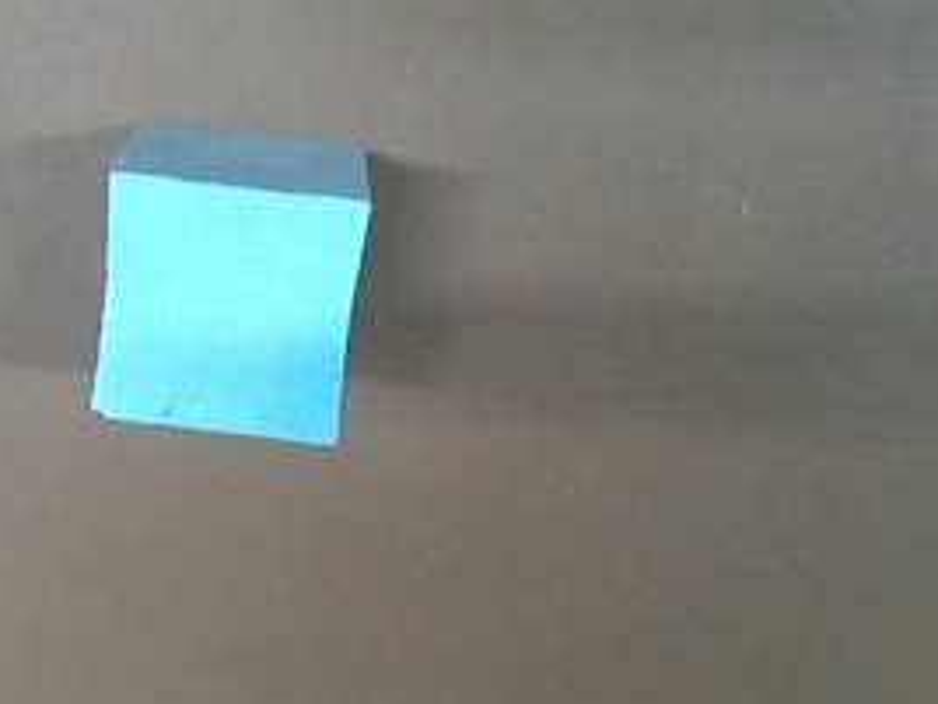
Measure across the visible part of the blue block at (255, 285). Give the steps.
Real span ≈ 5.6 cm
Opposite edges: (109, 268), (356, 298)
Apparent span = √((356 − 109)² + (298 − 268)²) = 249 px
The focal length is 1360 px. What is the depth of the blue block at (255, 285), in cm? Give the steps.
Distance = focal length × real span / apparent span = 1360 × 5.6 / 249 = 30.6 cm
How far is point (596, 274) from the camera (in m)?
0.36
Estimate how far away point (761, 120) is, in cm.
34.9
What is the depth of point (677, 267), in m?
0.36
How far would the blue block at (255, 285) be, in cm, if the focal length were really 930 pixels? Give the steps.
Distance = focal length × real span / apparent span = 930 × 5.6 / 249 = 20.9 cm
